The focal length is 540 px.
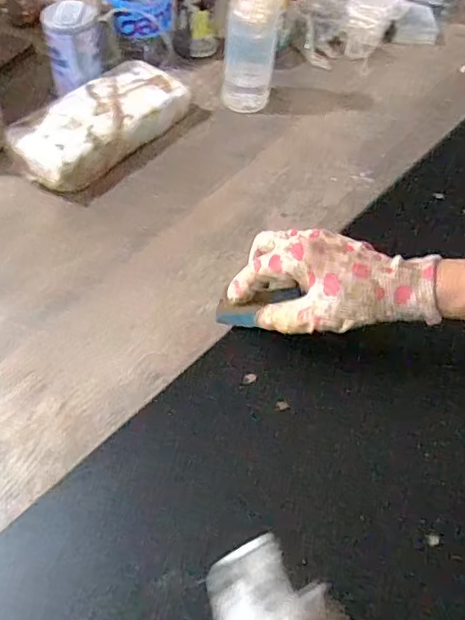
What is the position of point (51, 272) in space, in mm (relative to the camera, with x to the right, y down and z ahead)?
(-196, -42, 566)

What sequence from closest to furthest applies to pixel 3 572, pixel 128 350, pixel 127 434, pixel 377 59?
pixel 3 572 → pixel 127 434 → pixel 128 350 → pixel 377 59

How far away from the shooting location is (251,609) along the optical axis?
262 mm

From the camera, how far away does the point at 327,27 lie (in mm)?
838

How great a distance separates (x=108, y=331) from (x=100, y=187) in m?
0.201

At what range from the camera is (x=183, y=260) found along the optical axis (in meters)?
0.586

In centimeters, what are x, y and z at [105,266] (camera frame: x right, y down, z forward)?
(-13.9, -4.9, 57.5)

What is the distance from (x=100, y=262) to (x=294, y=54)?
1.658 feet

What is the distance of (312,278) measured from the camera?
15.72 inches

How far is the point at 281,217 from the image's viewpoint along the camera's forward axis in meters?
0.645

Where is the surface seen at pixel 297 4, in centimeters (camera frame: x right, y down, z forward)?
(10.4, -49.0, 82.8)

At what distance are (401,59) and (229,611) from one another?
0.852m

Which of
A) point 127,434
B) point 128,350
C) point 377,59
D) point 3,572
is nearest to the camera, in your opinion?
point 3,572

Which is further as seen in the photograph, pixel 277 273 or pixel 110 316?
pixel 110 316

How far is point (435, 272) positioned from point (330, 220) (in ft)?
0.888

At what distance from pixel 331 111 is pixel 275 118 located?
0.086 metres

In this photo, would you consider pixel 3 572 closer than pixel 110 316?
Yes

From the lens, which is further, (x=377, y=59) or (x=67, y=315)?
(x=377, y=59)

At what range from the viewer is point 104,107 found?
2.080ft

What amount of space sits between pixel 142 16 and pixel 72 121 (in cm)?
23.4

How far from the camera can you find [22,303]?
546 mm

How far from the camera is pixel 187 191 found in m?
0.646

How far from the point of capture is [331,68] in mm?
835
